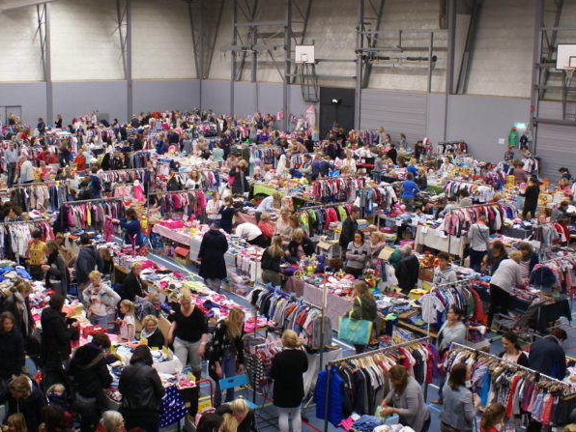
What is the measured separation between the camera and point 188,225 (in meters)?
14.0

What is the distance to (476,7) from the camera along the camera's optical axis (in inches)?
987

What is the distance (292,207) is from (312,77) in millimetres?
18134

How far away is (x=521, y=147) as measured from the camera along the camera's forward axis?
77.3 feet

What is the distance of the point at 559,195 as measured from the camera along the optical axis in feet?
58.5

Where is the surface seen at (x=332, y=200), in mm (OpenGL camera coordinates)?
(1028, 367, -16748)

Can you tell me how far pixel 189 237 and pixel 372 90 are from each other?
55.0 feet

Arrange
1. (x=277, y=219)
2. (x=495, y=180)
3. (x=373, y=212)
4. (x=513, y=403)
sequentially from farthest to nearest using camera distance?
(x=495, y=180), (x=373, y=212), (x=277, y=219), (x=513, y=403)

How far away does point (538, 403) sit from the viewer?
7662 mm

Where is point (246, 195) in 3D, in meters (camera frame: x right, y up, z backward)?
(-1.05, 0.52, -18.09)

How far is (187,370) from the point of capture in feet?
28.3

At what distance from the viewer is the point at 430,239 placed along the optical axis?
1448 cm

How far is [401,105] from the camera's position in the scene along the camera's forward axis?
89.7ft

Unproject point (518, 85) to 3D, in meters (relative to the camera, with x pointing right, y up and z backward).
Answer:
(7.53, 4.30, -24.02)

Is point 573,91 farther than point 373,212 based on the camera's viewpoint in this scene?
Yes

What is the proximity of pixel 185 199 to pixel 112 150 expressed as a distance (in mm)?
7523

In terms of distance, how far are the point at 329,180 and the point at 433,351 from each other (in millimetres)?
8432

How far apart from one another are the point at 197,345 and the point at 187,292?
0.68 meters

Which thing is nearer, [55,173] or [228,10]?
[55,173]

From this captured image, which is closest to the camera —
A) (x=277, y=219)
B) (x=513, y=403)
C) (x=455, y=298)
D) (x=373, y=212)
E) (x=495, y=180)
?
(x=513, y=403)

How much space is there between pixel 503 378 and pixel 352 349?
294 cm

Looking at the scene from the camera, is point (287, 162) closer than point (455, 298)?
No

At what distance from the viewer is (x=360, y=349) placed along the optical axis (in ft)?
32.4
